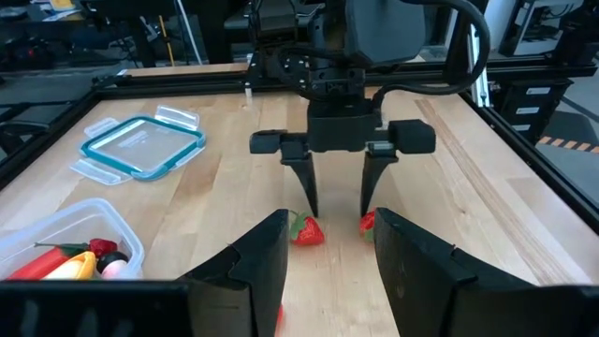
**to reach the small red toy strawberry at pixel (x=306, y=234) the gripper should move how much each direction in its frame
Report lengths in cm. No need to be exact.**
1 cm left, 11 cm down and 17 cm forward to reach the small red toy strawberry at pixel (x=306, y=234).

